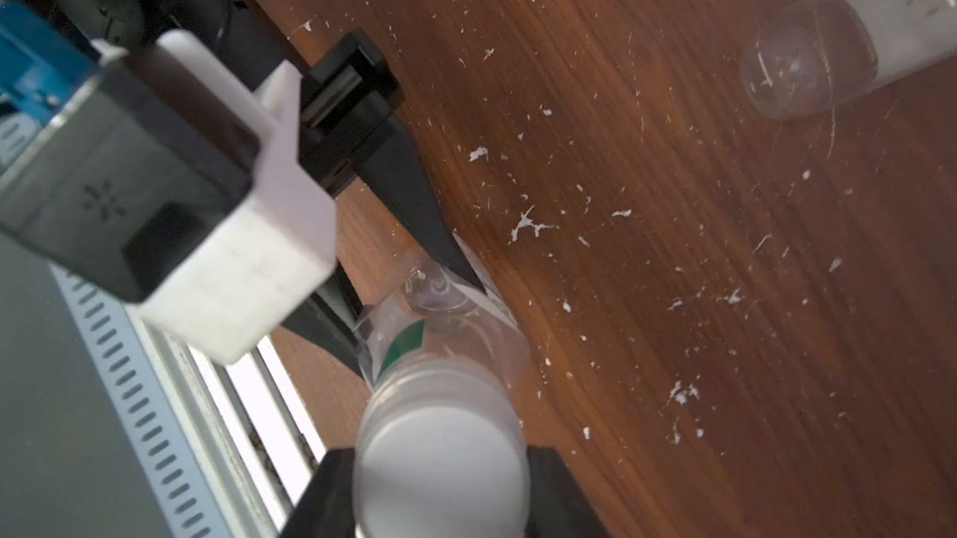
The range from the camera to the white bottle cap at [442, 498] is 3.3 in.
